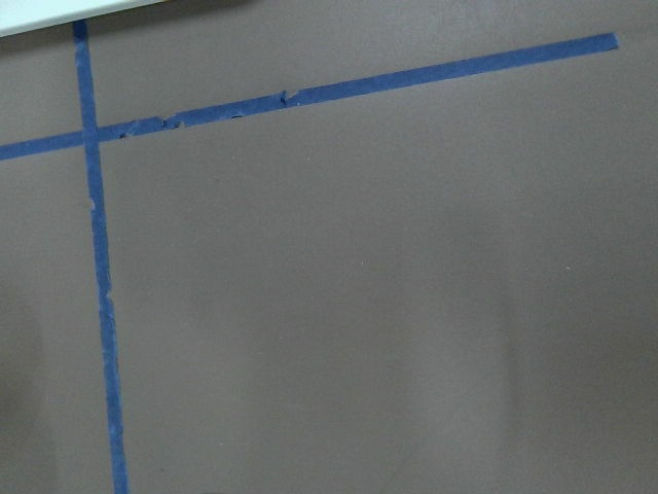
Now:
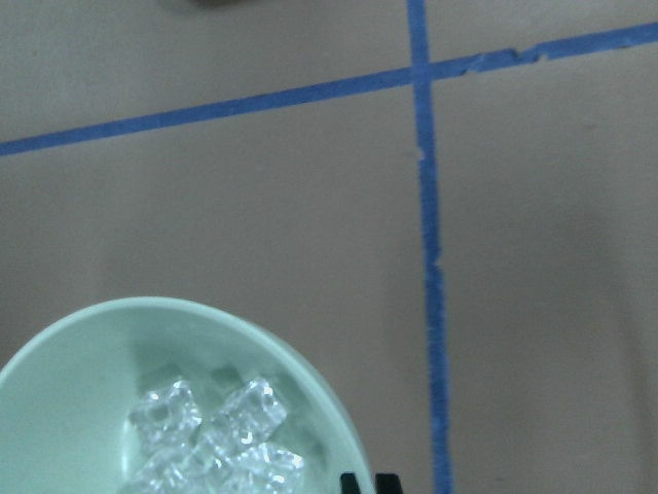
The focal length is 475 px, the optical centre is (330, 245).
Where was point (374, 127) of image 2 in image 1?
[54, 182]
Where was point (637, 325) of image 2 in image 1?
[254, 335]
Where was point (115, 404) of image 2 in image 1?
out of view
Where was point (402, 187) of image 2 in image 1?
[78, 233]
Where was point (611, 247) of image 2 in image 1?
[234, 275]
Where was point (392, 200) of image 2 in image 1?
[71, 244]
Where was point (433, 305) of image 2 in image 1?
[106, 331]
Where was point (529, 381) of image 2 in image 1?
[180, 386]
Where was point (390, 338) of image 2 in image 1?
[73, 361]
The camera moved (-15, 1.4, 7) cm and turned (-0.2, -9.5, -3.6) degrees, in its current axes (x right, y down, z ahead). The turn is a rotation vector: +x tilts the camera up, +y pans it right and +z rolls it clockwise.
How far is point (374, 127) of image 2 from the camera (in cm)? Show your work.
Same point in image 1: (54, 182)
Lens distortion: small
Corrected for the turn = (54, 182) rotated by (0.2, 9.5, 3.6) degrees = (155, 172)
Parallax in x = 155 - 374 = -219 px
Pixels from centre = 155 - 330 = -175 px
Depth = (focal length * move right - pixels from centre * move ahead) / parallax = (475 * (-15) - (-175) * 7) / (-219) = (-7125 - (-1225)) / (-219) = -5900 / (-219) = 26.9 cm
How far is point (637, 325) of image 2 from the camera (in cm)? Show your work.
Same point in image 1: (254, 335)
Lens distortion: small
Corrected for the turn = (254, 335) rotated by (0.2, 9.5, 3.6) degrees = (328, 330)
Parallax in x = 328 - 637 = -309 px
Pixels from centre = 328 - 330 = -2 px
Depth = (focal length * move right - pixels from centre * move ahead) / parallax = (475 * (-15) - (-2) * 7) / (-309) = (-7125 - (-14)) / (-309) = -7111 / (-309) = 23.0 cm
